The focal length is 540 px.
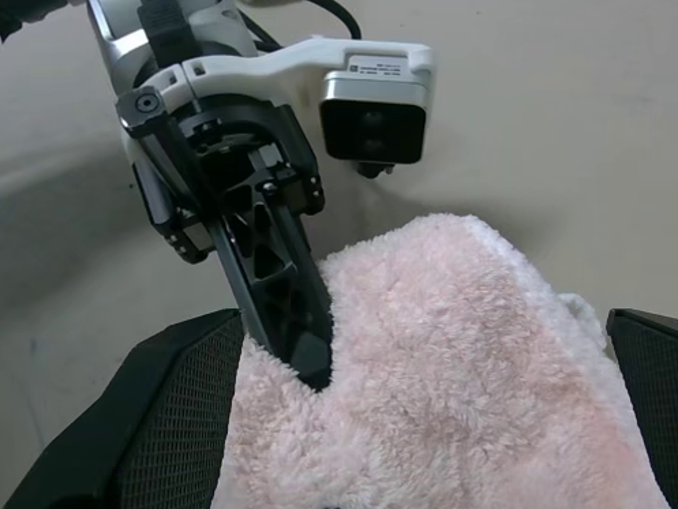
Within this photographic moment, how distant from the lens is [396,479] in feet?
0.434

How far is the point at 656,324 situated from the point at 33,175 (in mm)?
302

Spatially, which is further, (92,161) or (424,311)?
(92,161)

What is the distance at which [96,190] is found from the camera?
0.925 ft

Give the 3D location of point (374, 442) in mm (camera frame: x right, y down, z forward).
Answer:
(9, 48, 136)

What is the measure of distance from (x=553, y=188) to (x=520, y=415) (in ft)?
0.448

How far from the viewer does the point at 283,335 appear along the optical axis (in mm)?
158

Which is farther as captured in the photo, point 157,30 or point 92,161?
point 92,161

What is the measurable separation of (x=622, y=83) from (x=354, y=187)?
0.165m

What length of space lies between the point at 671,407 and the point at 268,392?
0.322 feet

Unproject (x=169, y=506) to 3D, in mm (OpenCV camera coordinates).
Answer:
(-21, 32, 68)

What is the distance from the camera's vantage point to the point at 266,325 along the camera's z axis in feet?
0.522

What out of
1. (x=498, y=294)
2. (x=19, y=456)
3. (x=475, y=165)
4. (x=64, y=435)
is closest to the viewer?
(x=64, y=435)

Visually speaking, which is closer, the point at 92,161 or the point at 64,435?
the point at 64,435

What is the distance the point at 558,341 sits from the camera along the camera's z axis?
14.9 centimetres

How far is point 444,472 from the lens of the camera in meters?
0.136

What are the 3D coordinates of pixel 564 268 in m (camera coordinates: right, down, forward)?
(0.093, 0.006, 0.217)

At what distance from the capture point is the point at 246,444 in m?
0.139

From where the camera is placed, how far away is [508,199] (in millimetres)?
245

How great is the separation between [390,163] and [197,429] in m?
0.129

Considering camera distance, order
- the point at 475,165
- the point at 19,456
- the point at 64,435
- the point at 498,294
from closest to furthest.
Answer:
the point at 64,435 < the point at 498,294 < the point at 19,456 < the point at 475,165

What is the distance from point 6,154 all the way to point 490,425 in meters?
0.293

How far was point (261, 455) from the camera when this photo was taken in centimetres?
13.7
